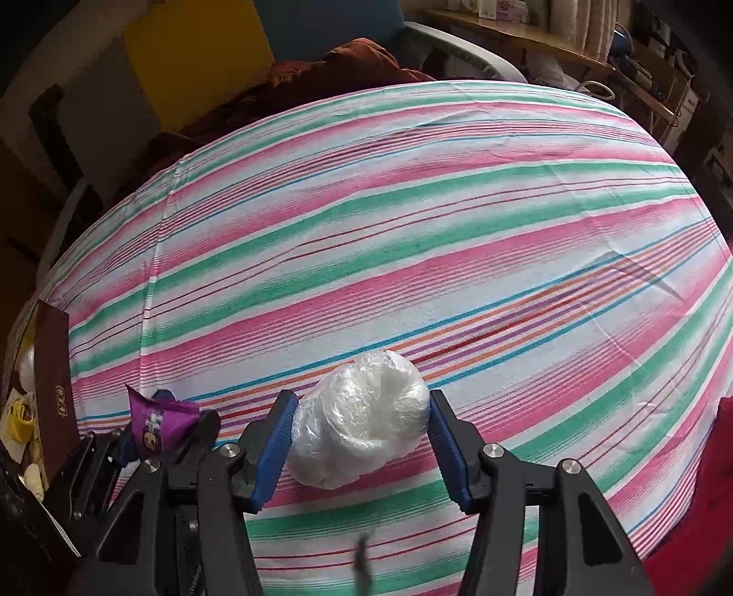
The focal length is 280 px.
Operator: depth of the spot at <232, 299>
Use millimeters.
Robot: 169 millimeters
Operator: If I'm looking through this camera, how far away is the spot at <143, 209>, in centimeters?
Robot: 23.6 centimeters
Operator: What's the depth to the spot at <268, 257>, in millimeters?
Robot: 176 millimeters
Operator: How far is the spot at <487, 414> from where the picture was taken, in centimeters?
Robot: 12.5 centimeters
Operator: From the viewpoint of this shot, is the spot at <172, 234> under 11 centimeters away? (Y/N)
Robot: N
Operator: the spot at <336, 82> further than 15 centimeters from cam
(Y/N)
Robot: Y
